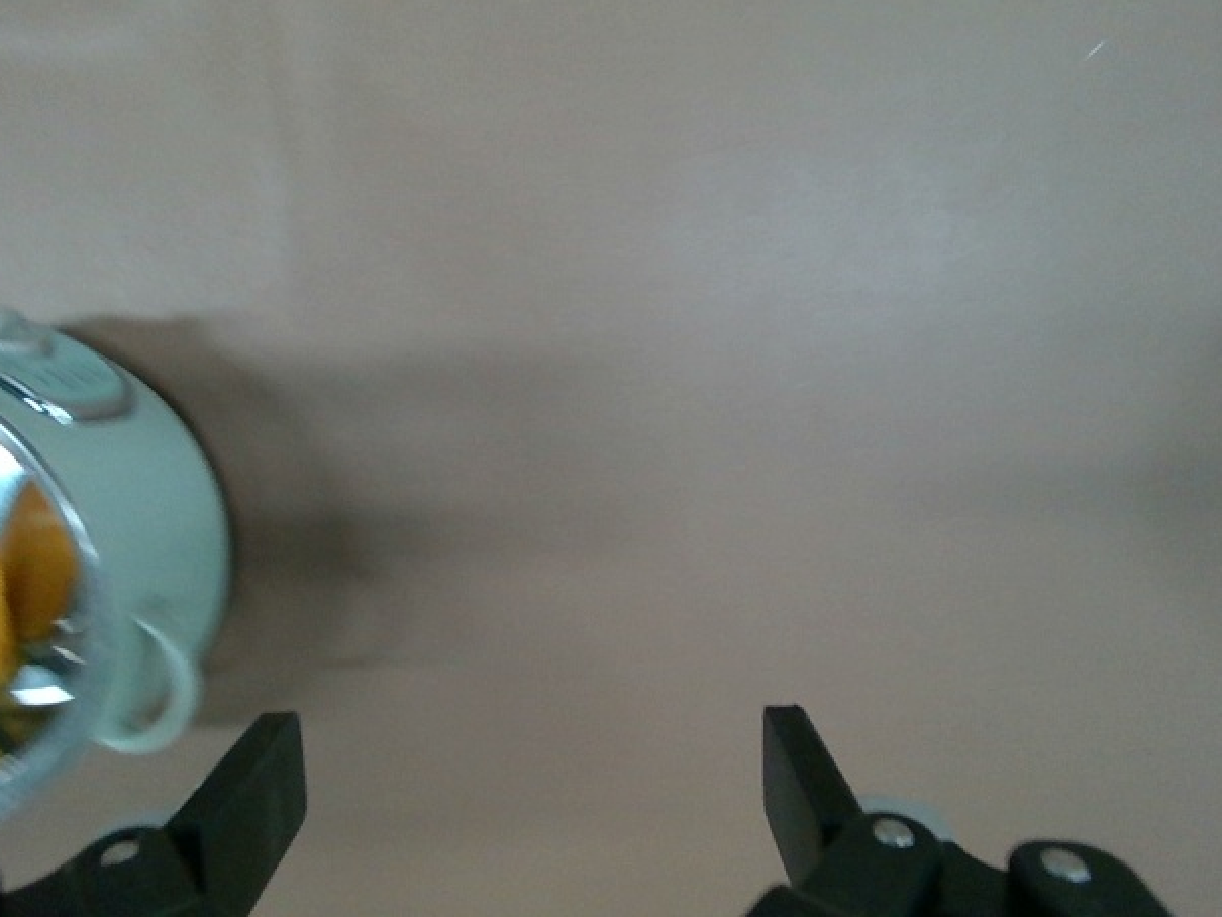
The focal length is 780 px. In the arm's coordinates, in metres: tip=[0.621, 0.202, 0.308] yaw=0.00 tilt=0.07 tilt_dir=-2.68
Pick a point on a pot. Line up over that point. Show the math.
Pot: pixel (150, 554)
Where the gripper would land: (598, 459)
Offset right in the image ≈ -0.219 m
Offset up in the image ≈ -0.030 m
Image right, in the arm's axes = (cos(yaw), sin(yaw)) = (cos(0.00), sin(0.00)) = (1.000, 0.000)
Image up, in the arm's axes = (-sin(yaw), cos(yaw)) = (0.000, 1.000)
Move = offset right × image right + offset up × image up = -0.219 × (1.000, 0.000) + (-0.030) × (0.000, 1.000) = (-0.219, -0.030) m
Goal = tip + move = (0.621, 0.202) + (-0.219, -0.030) = (0.402, 0.172) m
Distance to move = √((-0.219)² + (-0.030)²) = 0.221 m
Already lined up (within 0.02 m)? 0.221 ≥ 0.02, so no
